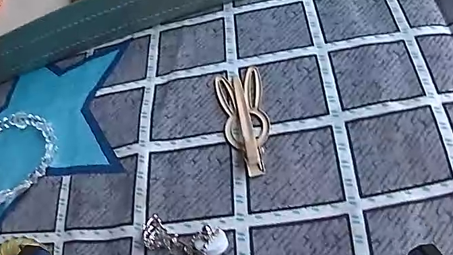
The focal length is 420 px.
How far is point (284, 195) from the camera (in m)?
0.158
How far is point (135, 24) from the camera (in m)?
0.228
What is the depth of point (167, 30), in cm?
22.7
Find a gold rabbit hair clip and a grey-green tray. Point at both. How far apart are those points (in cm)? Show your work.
Gold rabbit hair clip: pixel (247, 118), depth: about 17.7 cm
Grey-green tray: pixel (131, 9), depth: about 21.8 cm
Gap in the image plane: about 8.7 cm
Depth gap = 21.8 - 17.7 = 4.1 cm
Distance = sqrt(gap in the image plane^2 + depth gap^2) = sqrt(8.7^2 + 4.1^2) = 9.6 cm
